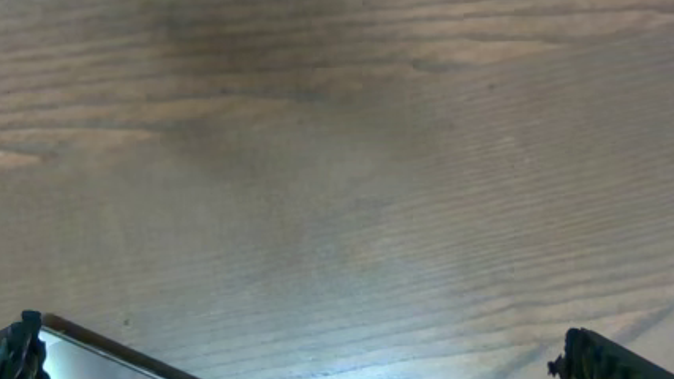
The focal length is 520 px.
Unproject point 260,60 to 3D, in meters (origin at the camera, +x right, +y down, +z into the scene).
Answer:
(-0.049, -0.083, 0.325)

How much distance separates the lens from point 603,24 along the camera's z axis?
35.2cm

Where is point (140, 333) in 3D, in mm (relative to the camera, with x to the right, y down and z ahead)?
(-116, 85, 300)

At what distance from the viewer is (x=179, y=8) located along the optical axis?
0.32 m

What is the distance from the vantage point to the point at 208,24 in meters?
0.33

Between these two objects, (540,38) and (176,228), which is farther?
(540,38)

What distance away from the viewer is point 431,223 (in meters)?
0.32

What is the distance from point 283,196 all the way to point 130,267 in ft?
0.33

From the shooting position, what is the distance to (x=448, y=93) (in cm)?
33.5

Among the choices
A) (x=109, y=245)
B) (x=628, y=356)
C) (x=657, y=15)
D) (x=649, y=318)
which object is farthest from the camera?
(x=657, y=15)

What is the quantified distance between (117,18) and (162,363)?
0.22 metres

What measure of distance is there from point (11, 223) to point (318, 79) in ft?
0.68

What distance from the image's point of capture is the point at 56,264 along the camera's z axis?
0.981ft

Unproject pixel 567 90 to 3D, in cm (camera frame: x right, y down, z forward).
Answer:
(15.2, -6.6, 34.4)

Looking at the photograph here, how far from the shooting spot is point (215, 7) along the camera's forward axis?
326 millimetres

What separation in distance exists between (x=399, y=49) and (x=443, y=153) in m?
0.07

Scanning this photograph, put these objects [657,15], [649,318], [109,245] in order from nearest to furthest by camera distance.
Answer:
1. [109,245]
2. [649,318]
3. [657,15]

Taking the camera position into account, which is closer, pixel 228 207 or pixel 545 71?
pixel 228 207

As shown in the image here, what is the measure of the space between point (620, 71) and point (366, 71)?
0.17 metres

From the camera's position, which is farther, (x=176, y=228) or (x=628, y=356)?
(x=176, y=228)

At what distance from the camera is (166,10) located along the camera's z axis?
1.059 feet

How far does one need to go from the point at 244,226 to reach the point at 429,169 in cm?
12.1

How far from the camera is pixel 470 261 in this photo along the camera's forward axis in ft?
1.06
